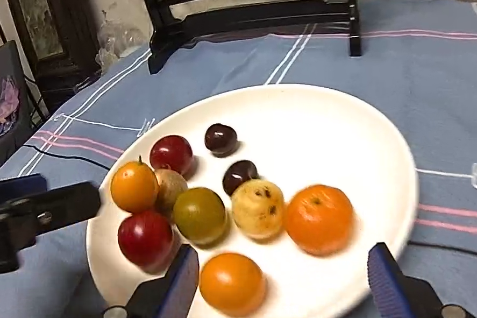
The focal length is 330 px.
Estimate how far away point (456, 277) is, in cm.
18.1
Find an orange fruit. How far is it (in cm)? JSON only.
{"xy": [134, 186], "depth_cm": 20.8}
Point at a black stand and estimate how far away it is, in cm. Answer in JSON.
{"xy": [247, 19], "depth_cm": 50.9}
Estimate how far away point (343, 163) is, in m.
0.265
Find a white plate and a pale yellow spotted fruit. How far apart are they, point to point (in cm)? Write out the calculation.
White plate: pixel (333, 116), depth ≈ 29.3 cm
Pale yellow spotted fruit: pixel (259, 210), depth ≈ 21.0 cm
Offset in the image plane ≈ 9.4 cm
Depth offset = 29.3 − 21.0 = 8.3 cm
Total distance = √(offset in the image plane² + depth offset²) = √(9.4² + 8.3²) = 12.5 cm
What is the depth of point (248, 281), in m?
0.175
